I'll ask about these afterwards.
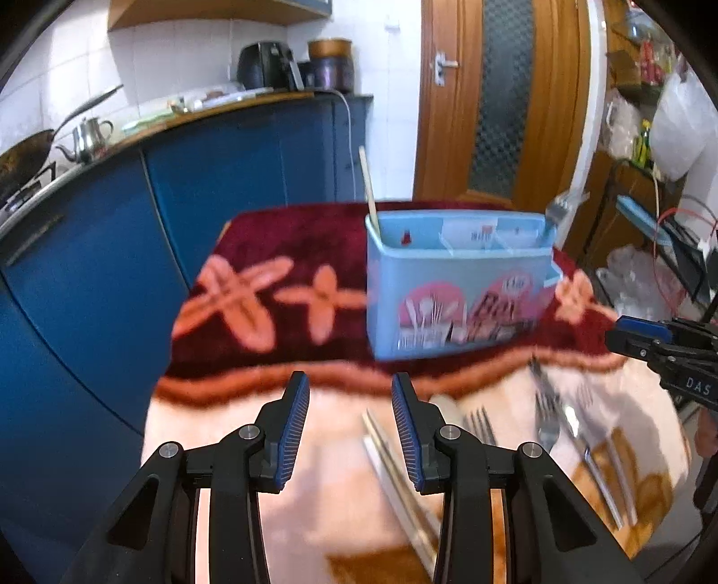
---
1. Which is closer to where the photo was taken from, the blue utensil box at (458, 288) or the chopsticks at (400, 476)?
the chopsticks
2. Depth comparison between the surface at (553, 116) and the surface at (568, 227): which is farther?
the surface at (568, 227)
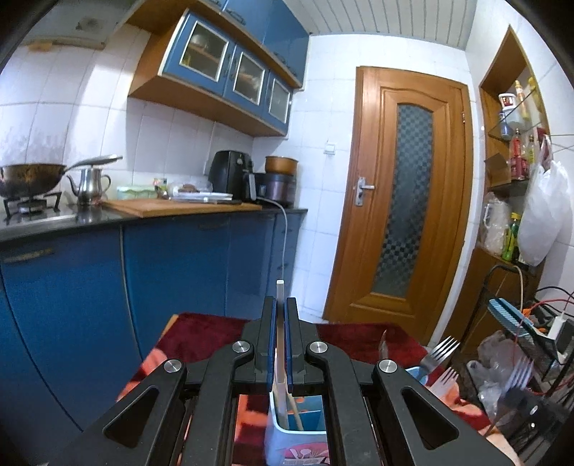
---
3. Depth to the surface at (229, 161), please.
about 107.5cm
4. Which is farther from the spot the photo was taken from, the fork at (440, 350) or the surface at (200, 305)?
the surface at (200, 305)
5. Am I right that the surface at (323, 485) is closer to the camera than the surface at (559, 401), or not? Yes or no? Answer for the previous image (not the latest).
yes
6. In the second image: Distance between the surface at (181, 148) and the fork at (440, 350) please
about 135.0cm
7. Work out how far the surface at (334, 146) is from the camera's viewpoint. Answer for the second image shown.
about 138.1cm
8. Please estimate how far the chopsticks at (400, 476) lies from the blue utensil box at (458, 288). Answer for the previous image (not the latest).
about 13.7cm
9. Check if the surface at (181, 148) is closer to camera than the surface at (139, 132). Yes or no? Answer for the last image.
no
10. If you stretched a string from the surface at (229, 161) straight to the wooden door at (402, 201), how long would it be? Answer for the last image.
about 103.5cm
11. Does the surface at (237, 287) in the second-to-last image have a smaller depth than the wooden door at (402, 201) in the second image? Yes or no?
yes
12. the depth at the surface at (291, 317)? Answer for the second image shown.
about 10.2cm
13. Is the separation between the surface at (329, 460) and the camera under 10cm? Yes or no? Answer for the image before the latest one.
no
